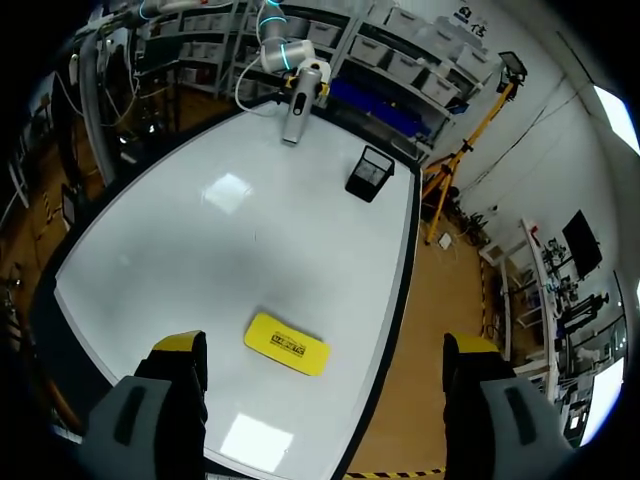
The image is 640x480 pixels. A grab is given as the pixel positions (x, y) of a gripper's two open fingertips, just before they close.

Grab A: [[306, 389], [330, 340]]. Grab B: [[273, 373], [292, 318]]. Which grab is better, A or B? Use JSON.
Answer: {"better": "B", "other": "off_balance"}

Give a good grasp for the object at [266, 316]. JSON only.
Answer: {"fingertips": [[274, 369], [296, 325]]}

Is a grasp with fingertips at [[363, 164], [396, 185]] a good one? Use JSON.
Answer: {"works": false, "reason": "finger_hits_object"}

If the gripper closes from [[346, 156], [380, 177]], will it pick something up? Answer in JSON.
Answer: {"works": false, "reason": "finger_hits_object"}

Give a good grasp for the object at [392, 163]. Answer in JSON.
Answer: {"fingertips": [[355, 161], [389, 181]]}

